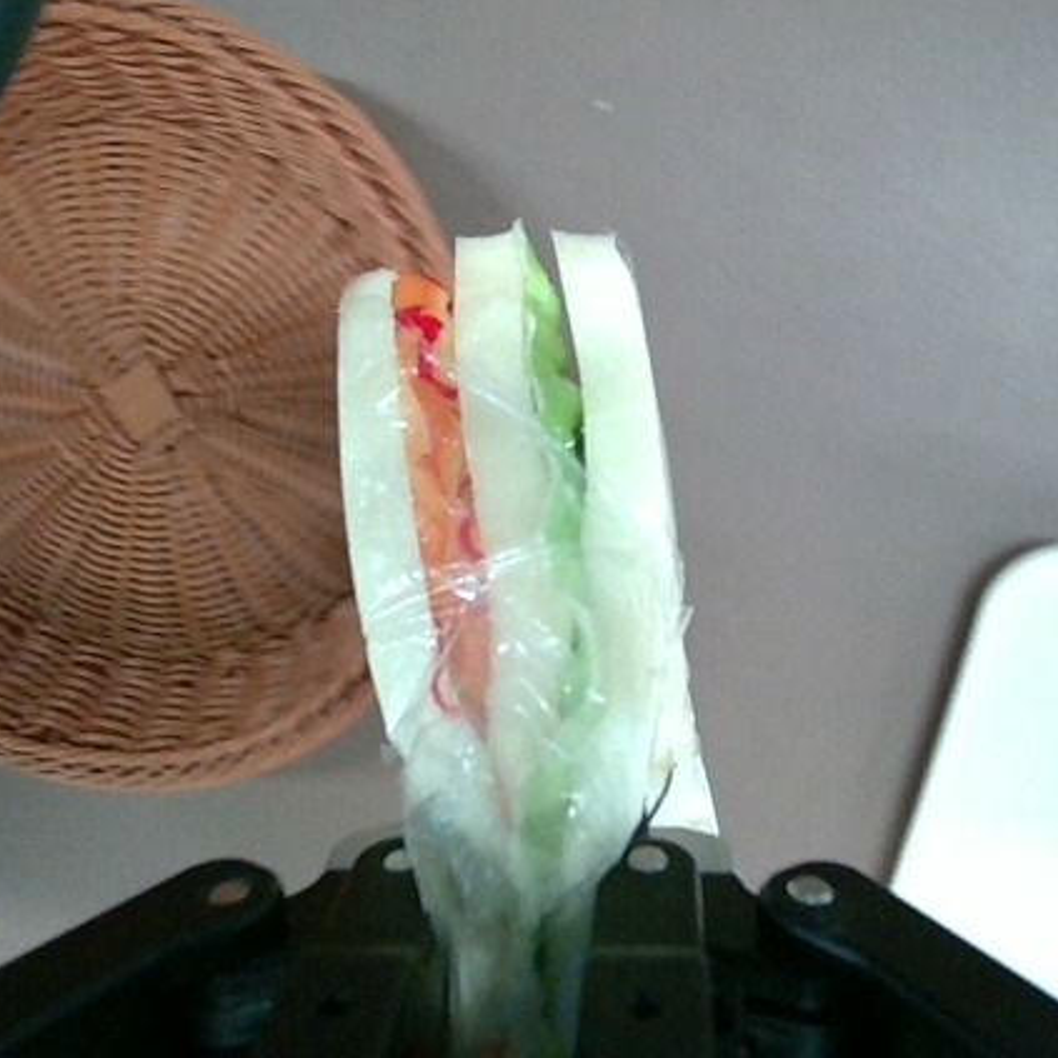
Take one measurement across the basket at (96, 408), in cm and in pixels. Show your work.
Physical span ≈ 28.9 cm
Edge pixels: (45, 774), (189, 5)
Span in pixels = √((189 − 45)² + (774 − 5)²) = 782 px
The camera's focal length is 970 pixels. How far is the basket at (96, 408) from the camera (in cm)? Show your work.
Distance from the camera = focal length × physical span / span in pixels = 970 × 28.9 / 782 = 35.8 cm
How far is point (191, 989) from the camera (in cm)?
10.0
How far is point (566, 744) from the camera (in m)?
0.119
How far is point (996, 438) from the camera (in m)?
0.377
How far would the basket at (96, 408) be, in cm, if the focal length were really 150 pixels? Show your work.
Distance from the camera = focal length × physical span / span in pixels = 150 × 28.9 / 782 = 5.5 cm
